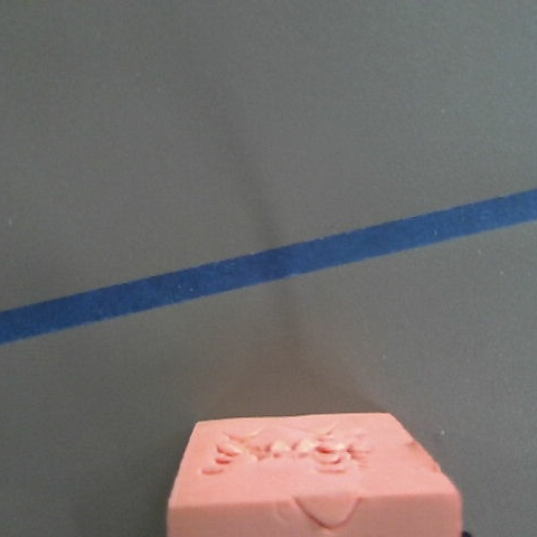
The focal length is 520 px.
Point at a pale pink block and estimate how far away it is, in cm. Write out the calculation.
Location: (323, 474)
Endpoints: (178, 474), (443, 474)
Apparent span = 443 - 178 = 265 px
True span ≈ 6.0 cm
Distance from the camera = focal length * true span / apparent span = 520 * 6.0 / 265 = 11.8 cm
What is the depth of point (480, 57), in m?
0.166
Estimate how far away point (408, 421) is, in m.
0.166
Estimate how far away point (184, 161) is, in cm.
16.1
